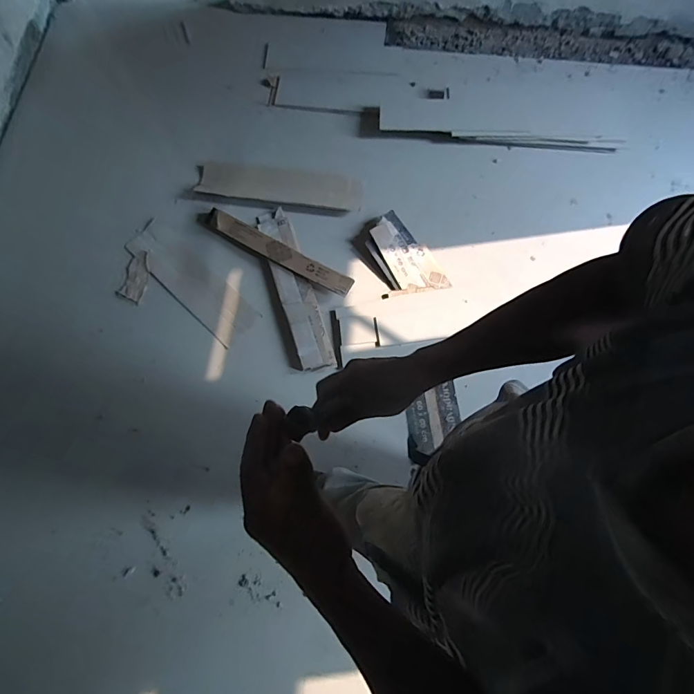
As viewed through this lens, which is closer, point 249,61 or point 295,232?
point 295,232

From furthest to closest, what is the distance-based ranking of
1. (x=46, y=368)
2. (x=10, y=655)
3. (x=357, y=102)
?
(x=357, y=102)
(x=46, y=368)
(x=10, y=655)

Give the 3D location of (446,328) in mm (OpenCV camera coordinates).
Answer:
(337, -62, 1372)

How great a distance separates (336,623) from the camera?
324 mm

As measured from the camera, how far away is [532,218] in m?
1.61

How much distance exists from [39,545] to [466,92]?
2.22 metres

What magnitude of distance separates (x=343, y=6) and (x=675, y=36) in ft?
4.67

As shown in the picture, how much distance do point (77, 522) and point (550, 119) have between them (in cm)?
221.0

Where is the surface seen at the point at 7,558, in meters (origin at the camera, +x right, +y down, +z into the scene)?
(-1.040, 0.650, 1.246)

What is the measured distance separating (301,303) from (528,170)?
3.402ft

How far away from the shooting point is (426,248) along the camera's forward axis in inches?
57.31

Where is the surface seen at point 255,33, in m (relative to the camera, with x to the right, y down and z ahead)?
(-0.382, -1.306, 1.694)

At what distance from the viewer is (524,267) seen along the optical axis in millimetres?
1463

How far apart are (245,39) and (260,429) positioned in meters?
1.97

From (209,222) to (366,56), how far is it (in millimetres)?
986

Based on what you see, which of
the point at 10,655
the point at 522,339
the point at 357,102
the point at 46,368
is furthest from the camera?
the point at 357,102

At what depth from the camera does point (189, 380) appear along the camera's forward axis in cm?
137.9

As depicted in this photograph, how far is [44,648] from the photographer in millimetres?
1181

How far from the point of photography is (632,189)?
156.0 cm

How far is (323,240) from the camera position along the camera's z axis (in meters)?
1.54

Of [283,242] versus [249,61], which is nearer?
[283,242]

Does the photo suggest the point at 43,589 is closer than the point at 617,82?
Yes

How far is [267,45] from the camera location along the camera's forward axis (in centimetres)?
168.2
